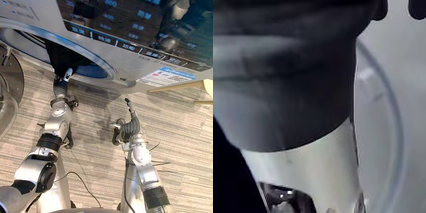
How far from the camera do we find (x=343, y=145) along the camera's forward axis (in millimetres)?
73

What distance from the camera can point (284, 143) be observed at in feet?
0.22

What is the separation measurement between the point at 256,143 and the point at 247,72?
0.053 ft

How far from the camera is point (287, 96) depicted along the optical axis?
6.2cm

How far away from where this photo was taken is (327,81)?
64 millimetres

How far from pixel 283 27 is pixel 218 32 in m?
0.01

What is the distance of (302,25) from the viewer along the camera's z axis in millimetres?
55

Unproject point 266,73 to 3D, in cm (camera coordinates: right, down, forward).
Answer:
(-1.0, -0.7, 6.0)

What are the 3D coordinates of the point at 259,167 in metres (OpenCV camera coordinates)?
(-0.013, 0.013, 0.072)

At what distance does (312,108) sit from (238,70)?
0.02m

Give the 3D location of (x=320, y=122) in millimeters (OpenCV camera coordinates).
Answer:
(0, 3, 66)

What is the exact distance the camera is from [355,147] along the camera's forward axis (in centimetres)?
8.0

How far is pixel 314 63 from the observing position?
0.06 metres

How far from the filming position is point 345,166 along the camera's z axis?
7.6 cm

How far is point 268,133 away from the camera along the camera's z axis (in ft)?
0.22
